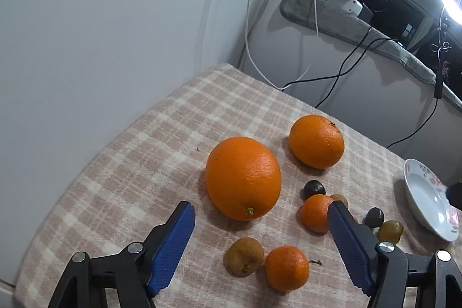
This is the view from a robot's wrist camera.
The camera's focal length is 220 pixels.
1. What's the minimum gripper opening that fits around the large orange @ (242, 177)? [inches] Leave out the unit.
2.4
2. How far into the scene is the large orange @ (242, 177), counting from the camera? [inches] Leave out the unit.
6.1
3. What's the distance to the flowered white plate from the camera position? [inches] Leave out the unit.
11.8
